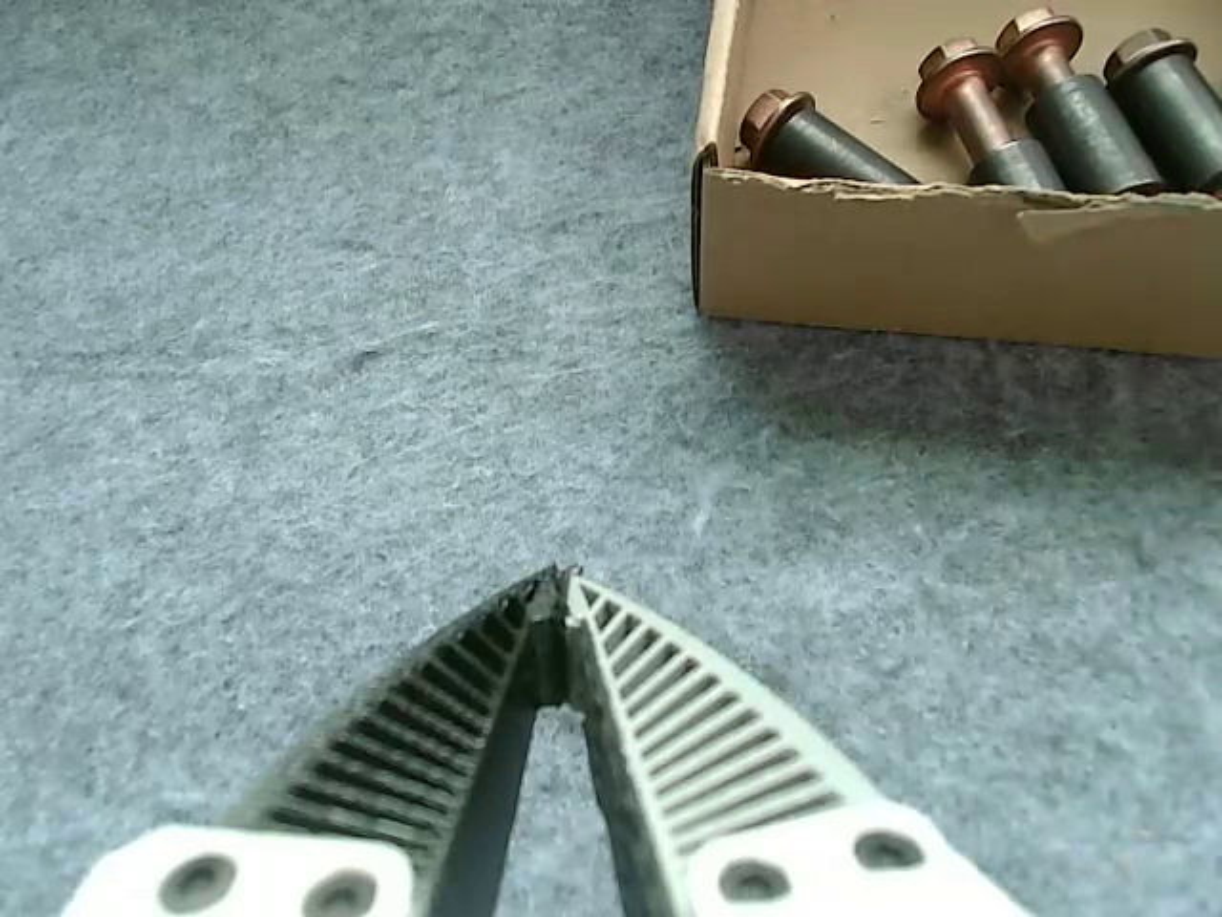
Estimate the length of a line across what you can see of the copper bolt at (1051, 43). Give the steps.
Physical span ≈ 1.9 cm
Edges: (1005, 62), (1081, 32)
Span in pixels = √((1081 − 1005)² + (62 − 32)²) = 82 px
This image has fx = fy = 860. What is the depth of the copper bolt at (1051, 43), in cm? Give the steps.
Distance from the camera = focal length × physical span / span in pixels = 860 × 1.9 / 82 = 19.9 cm
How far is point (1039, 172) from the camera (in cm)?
18.8
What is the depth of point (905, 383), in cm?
18.9
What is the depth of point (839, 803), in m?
0.08
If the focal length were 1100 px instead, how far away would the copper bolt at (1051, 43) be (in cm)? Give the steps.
Distance from the camera = focal length × physical span / span in pixels = 1100 × 1.9 / 82 = 25.5 cm
